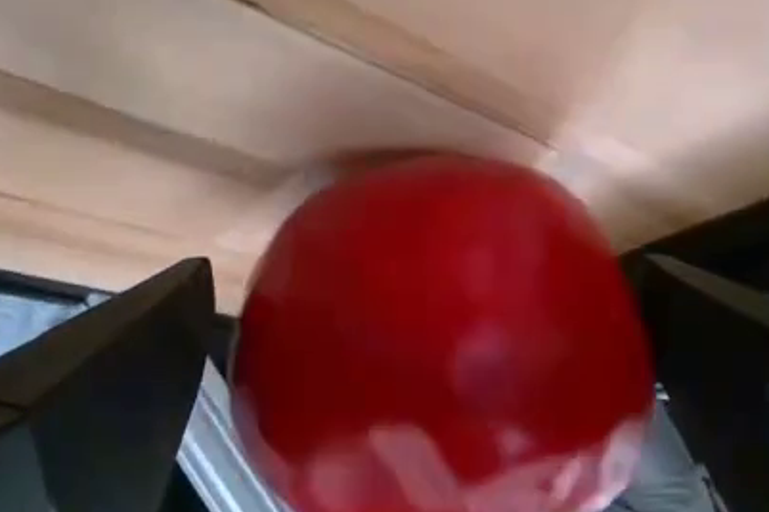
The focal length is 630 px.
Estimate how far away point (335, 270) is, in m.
0.09
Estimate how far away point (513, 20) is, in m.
0.09
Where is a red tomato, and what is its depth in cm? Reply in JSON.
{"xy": [444, 379], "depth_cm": 8.1}
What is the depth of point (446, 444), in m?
0.08
